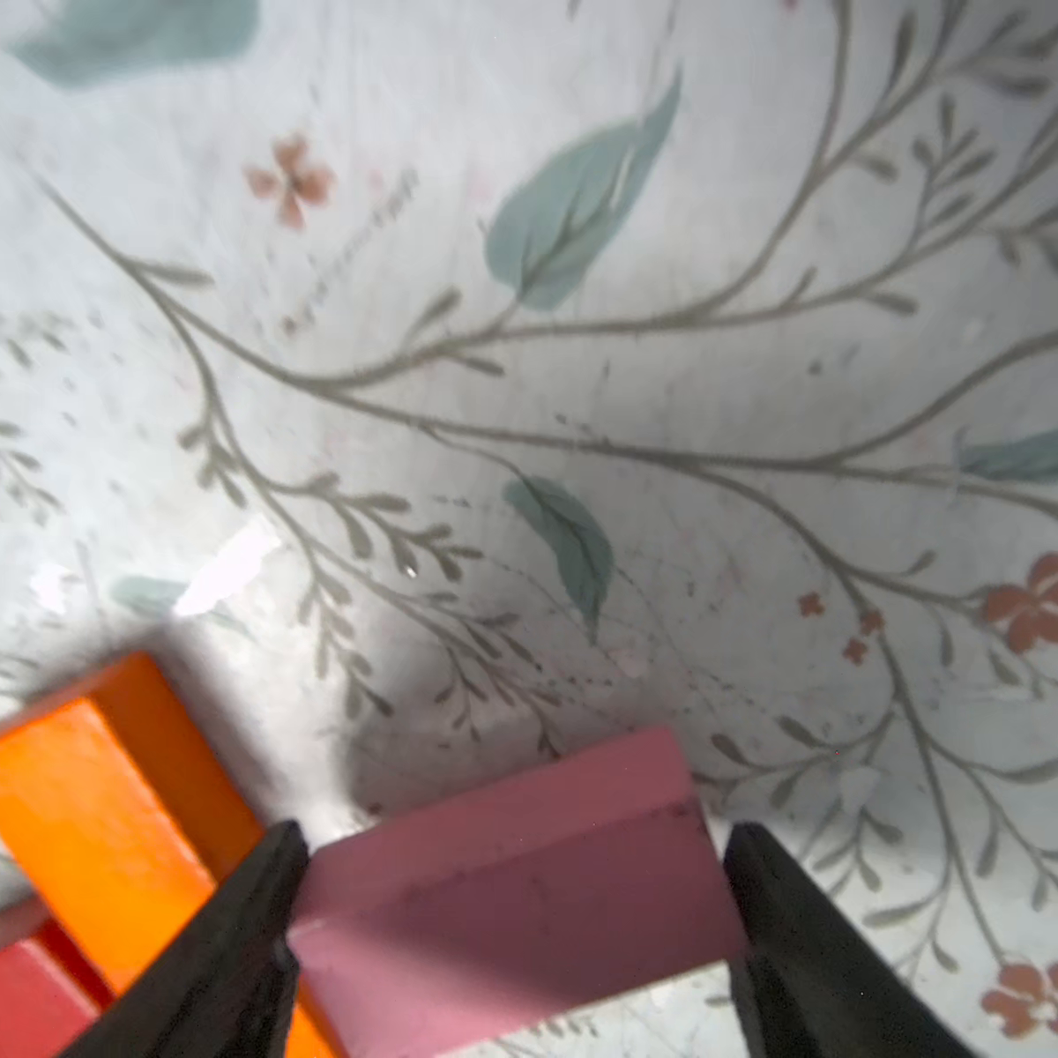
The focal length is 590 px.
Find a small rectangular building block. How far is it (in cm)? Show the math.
Position in the image: (530, 897)
Opposite edges: (304, 977), (708, 837)
Size in the image = √((708 − 304)² + (977 − 837)²) = 428 px
Real size ≈ 5.7 cm
Distance = focal length × real size ÷ size in the image = 590 × 5.7 ÷ 428 = 7.9 cm
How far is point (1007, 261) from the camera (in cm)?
8.1
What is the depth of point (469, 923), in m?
0.08
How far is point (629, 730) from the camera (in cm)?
10.0
